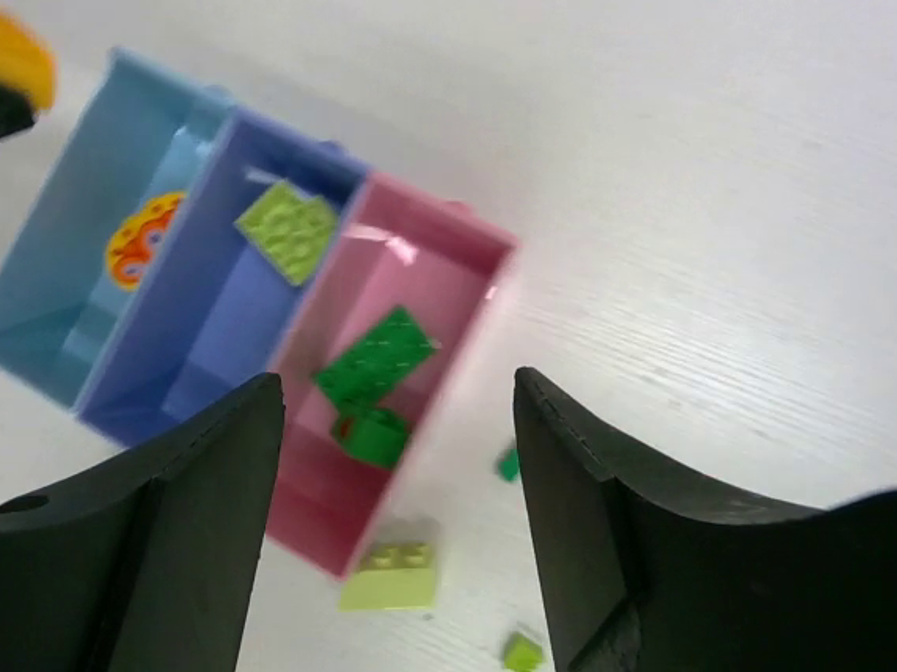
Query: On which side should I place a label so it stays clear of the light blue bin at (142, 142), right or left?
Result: right
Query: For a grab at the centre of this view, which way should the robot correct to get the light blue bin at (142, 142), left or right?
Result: left
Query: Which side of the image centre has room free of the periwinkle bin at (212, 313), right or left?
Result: right
